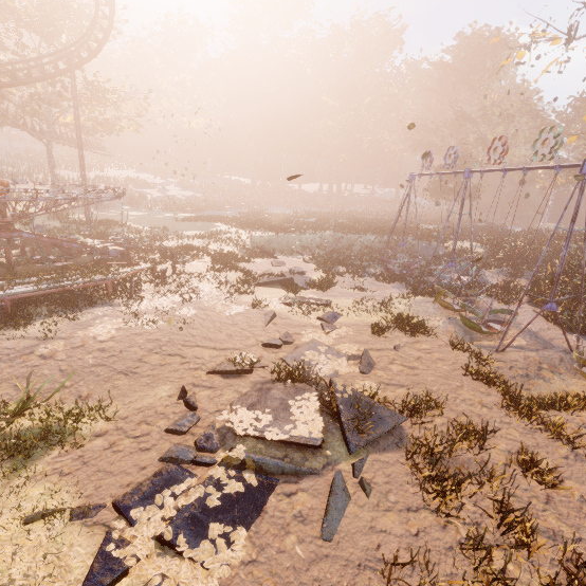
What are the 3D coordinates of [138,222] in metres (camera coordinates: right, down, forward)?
(-14.17, -6.50, 30.87)

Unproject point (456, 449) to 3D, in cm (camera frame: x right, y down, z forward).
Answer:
(335, 318, 702)

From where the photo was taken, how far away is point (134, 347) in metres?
9.76

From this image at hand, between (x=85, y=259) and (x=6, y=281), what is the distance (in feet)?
11.1

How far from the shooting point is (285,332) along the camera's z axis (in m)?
11.6

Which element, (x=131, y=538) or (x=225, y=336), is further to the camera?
(x=225, y=336)

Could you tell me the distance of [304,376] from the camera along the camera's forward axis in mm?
8934

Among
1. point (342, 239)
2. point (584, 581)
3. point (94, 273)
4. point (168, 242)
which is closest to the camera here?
point (584, 581)

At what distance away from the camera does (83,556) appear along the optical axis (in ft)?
15.5

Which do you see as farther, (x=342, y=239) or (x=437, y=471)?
(x=342, y=239)

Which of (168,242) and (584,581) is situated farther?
(168,242)

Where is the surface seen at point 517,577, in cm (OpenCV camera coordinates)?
(309, 389, 477)

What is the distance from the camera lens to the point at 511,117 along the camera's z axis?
46.1 m

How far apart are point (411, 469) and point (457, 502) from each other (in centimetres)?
87

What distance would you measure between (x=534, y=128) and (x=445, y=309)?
5505cm

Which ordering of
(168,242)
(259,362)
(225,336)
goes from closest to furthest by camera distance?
1. (259,362)
2. (225,336)
3. (168,242)

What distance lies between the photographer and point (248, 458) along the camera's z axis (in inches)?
242

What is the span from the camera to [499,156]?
43.9 feet

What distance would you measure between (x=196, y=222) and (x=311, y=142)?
3768cm

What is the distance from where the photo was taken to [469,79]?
50.1 meters

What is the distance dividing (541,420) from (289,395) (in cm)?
597

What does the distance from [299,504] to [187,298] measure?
32.1 ft

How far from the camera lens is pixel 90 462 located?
20.4ft
